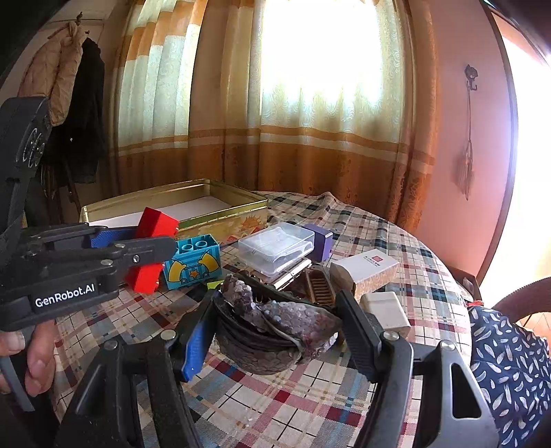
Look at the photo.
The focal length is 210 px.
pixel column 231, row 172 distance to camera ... 0.85 metres.
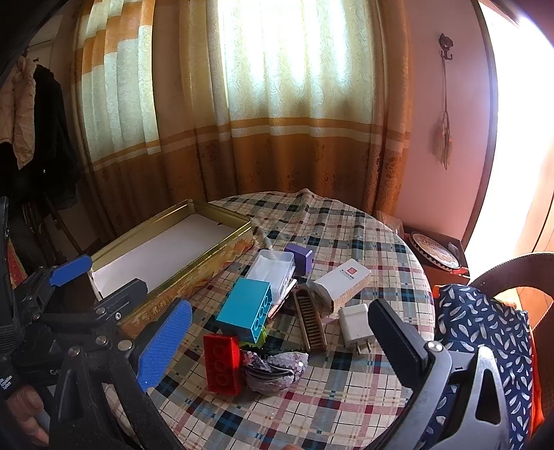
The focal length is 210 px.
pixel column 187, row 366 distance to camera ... 0.20 metres.
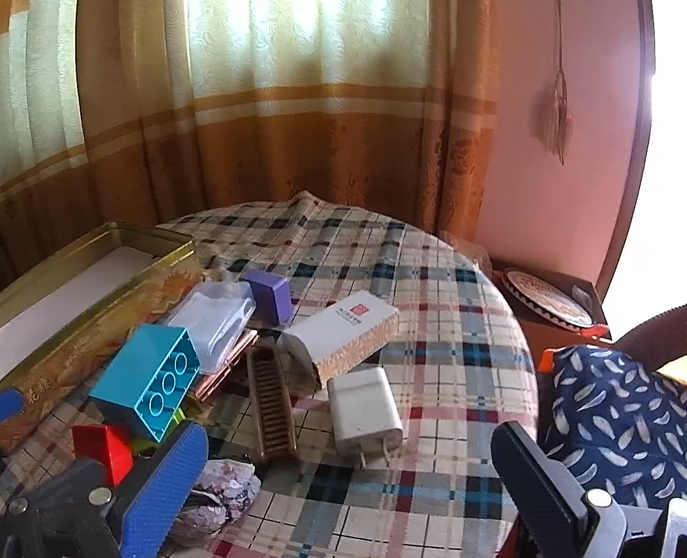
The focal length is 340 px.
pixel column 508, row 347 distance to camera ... 0.23 metres.
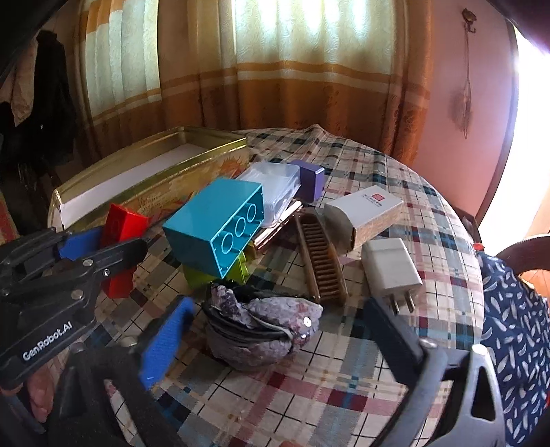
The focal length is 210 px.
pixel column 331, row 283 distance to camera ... 0.14 metres.
